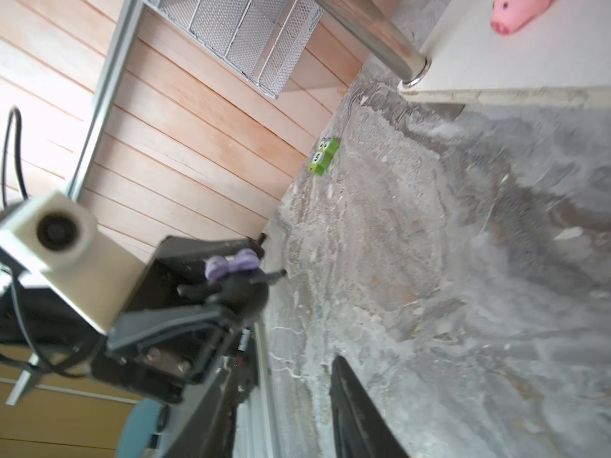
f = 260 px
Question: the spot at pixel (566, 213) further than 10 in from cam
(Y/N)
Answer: N

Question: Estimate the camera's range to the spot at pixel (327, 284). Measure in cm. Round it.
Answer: Roughly 36 cm.

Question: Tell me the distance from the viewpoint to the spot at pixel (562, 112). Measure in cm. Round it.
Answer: Its depth is about 21 cm.

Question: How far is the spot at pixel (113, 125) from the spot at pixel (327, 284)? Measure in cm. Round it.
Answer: It's about 58 cm.

